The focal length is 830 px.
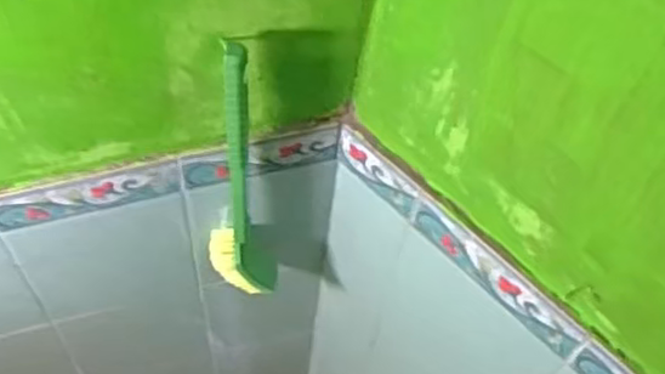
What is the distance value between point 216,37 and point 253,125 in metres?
0.153

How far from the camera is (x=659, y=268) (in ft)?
2.169

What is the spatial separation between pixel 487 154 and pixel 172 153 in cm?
31.3

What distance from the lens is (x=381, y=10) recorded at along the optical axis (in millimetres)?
747

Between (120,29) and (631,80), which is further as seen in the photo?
(120,29)

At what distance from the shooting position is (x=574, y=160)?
2.192ft

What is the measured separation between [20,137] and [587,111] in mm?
492

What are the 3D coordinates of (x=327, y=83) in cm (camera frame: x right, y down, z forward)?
(-0.6, -10.3, 83.3)

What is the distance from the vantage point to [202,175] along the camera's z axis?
3.001ft

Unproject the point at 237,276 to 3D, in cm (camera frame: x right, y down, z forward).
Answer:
(-11.8, 11.0, 102.1)

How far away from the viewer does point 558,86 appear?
0.629 meters

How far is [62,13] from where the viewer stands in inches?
25.11

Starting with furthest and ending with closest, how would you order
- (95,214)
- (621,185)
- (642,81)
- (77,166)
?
(95,214)
(77,166)
(621,185)
(642,81)

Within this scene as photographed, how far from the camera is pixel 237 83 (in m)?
0.716

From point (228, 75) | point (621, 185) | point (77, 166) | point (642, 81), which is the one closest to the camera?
point (642, 81)

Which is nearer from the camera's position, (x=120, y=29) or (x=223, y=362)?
(x=120, y=29)

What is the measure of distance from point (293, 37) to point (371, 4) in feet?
0.254

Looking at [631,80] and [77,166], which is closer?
[631,80]

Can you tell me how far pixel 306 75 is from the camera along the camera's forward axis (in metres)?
0.818

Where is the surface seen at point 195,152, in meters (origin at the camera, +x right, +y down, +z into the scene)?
(-0.142, -0.036, 0.855)

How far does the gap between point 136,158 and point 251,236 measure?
206mm

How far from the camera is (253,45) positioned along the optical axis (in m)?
0.757

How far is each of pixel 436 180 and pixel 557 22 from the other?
0.850ft
